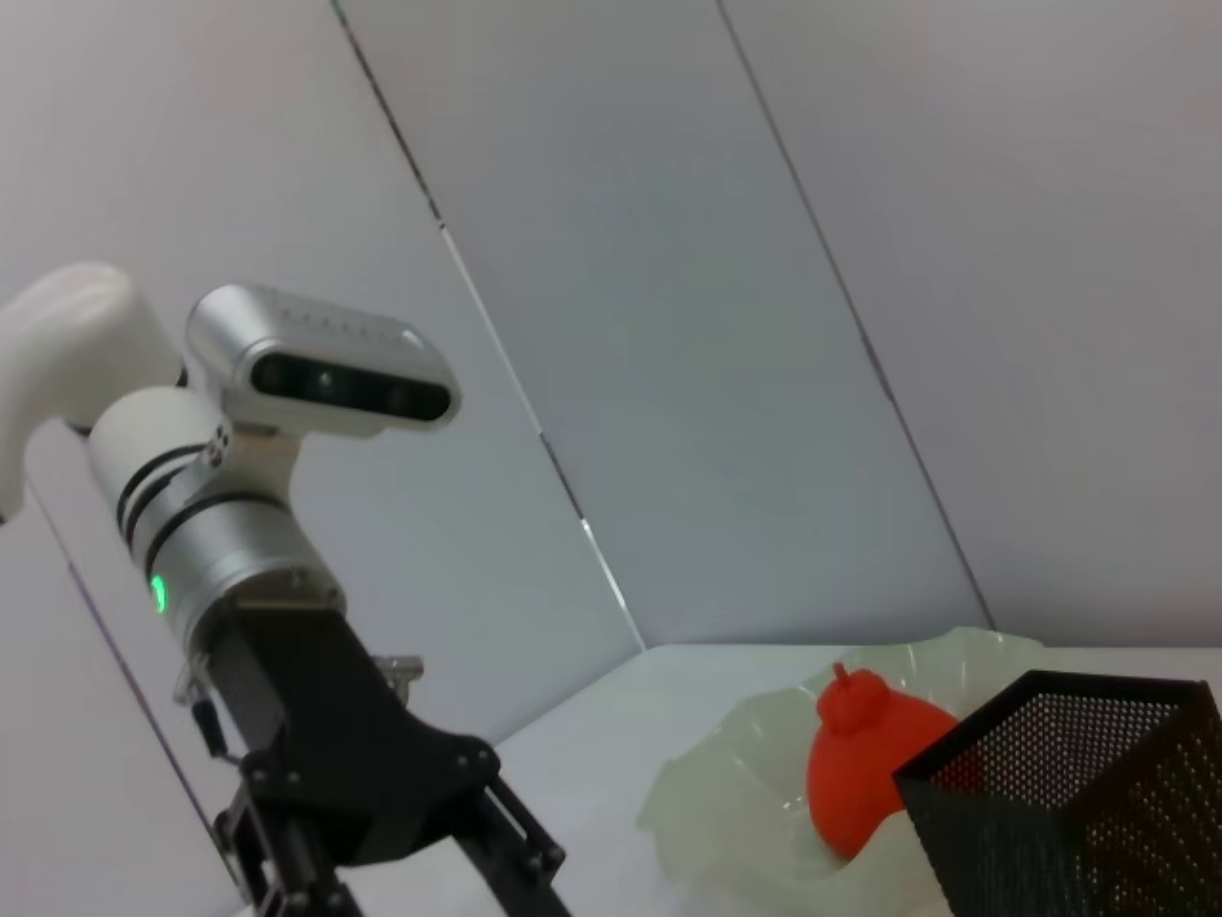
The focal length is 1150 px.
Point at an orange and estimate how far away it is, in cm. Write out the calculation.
Position in the image: (867, 765)
Edges: (821, 835), (897, 692)
Size in pixels = √((897 − 821)² + (835 − 692)²) = 162 px
Real size ≈ 7.7 cm
Depth = focal length × real size ÷ size in pixels = 1150 × 7.7 ÷ 162 = 54.7 cm
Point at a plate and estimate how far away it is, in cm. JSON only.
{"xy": [726, 805], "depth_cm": 60.5}
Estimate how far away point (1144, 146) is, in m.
0.552
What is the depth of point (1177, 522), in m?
0.626
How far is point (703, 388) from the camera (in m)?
0.880
